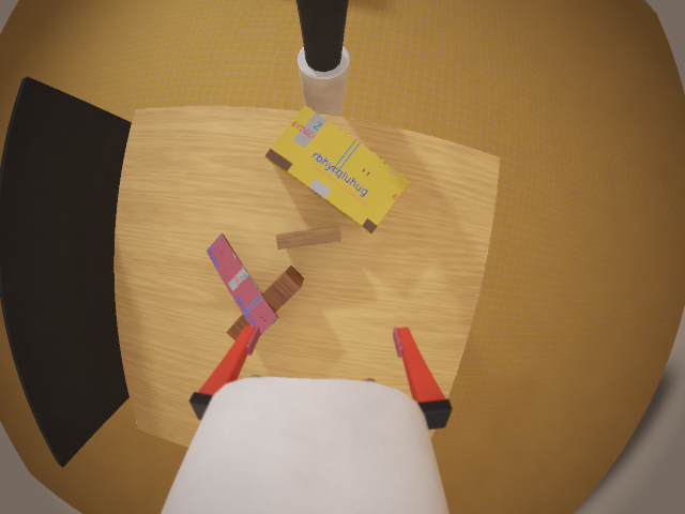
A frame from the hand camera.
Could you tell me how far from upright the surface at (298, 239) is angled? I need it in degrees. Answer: 89°.
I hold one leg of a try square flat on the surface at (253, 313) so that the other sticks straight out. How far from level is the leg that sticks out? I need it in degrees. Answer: 61°.
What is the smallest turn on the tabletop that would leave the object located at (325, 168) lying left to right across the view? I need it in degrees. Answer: 36°.
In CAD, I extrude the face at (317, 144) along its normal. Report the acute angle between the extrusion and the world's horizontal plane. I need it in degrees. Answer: 90°.
